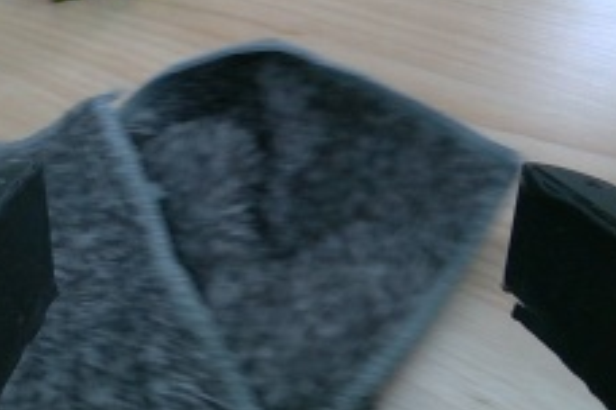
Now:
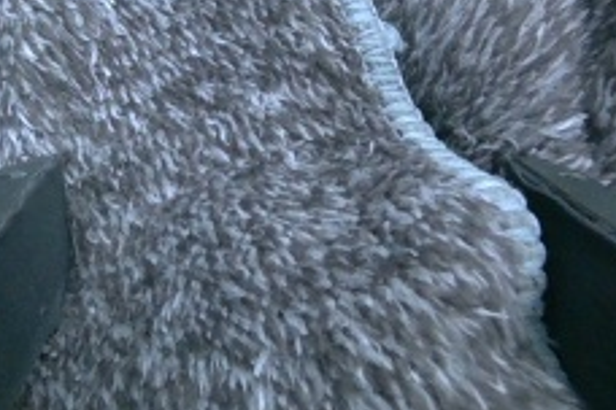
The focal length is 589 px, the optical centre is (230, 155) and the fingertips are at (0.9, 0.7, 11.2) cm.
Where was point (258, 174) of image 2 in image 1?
[76, 283]
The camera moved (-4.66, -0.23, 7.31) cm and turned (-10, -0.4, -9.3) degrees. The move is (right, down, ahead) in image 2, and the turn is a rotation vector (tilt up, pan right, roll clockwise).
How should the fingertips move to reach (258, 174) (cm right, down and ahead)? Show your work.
In image 1: (76, 283)
Lens distortion: small
Corrected for the turn = (76, 283) rotated by (10, 0.4, 9.3) degrees = (73, 153)
Parallax in x = 73 - 258 = -185 px
Pixels from centre = 73 - 230 = -157 px
Depth = (focal length * move right - pixels from centre * move ahead) / parallax = (589 * (-4.66) - (-157) * 7.31) / (-185) = (-2744.74 - (-1147.67)) / (-185) = -1597.07 / (-185) = 8.6 cm
Right of the camera = (x - centre x) * depth / focal length = (258 - 230) * 8.6 / 589 = 0.4 cm
Down from the camera = (y - centre y) * depth / focal length = (174 - 155) * 8.6 / 589 = 0.3 cm
Offset = (right, down, depth) - fingertips = (0.4, 0.3, 8.6) - (0.9, 0.7, 11.2) = (-0.5, -0.4, -2.6) cm
Between the fingers? maybe
